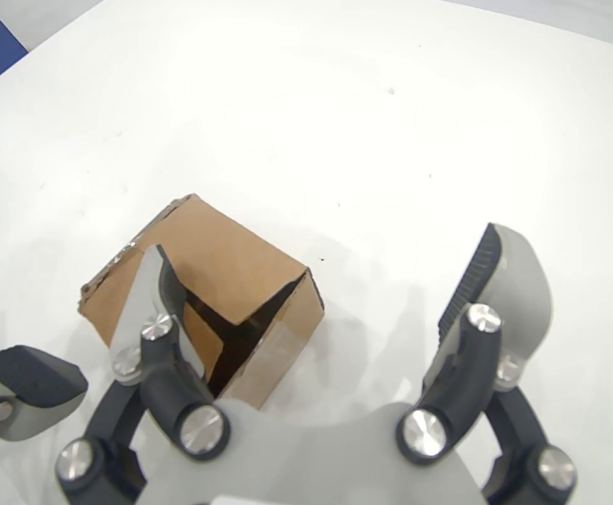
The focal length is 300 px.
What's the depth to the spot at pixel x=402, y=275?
20.9 cm
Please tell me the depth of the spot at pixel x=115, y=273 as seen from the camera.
13.9 cm
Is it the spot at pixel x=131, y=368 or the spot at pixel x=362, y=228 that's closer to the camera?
the spot at pixel x=131, y=368
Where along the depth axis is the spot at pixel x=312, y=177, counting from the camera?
25.1 cm
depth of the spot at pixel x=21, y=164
29.8 cm
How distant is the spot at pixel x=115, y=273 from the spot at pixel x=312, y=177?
16.4 cm
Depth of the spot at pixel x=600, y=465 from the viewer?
15.5 cm
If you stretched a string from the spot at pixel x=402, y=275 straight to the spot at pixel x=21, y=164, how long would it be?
39.6 cm
